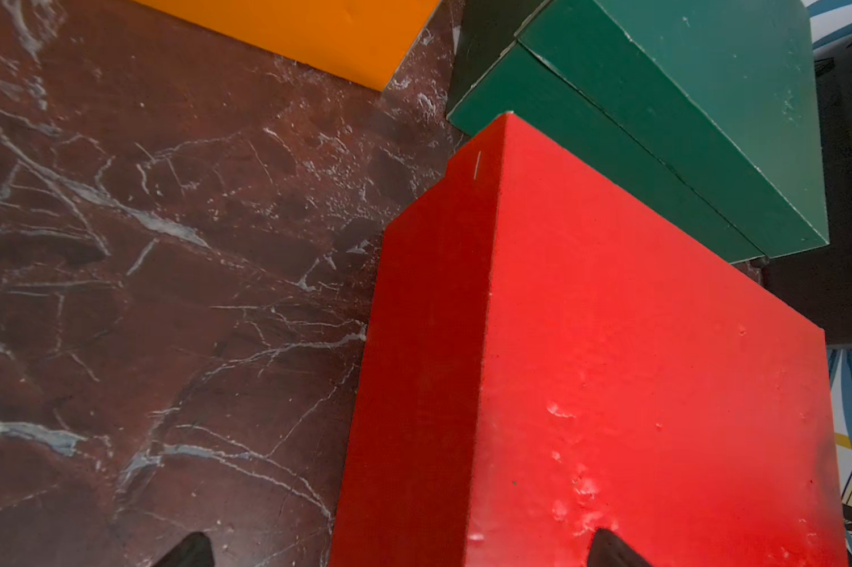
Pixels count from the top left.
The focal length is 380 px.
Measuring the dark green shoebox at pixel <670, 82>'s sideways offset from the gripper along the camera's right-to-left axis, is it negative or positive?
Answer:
negative
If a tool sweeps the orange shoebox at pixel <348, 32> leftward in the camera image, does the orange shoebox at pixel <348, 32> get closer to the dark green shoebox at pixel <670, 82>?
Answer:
no
